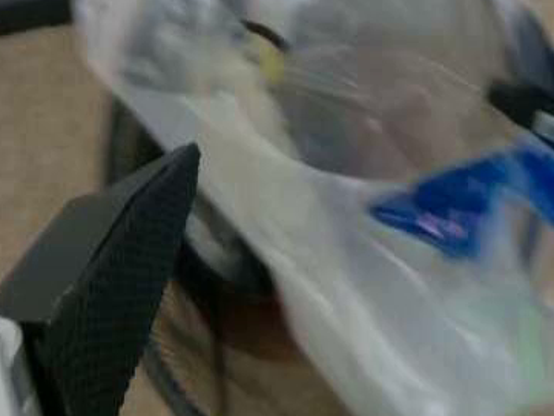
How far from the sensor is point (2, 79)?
0.551 metres

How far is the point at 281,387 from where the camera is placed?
52.4 centimetres

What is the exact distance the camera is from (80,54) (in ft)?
1.889

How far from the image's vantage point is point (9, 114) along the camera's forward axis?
1.791 feet

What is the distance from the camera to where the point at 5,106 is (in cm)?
54.6

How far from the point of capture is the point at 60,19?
1.866 feet

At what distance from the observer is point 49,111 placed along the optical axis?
21.87 inches

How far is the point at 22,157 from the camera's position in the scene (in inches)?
21.24
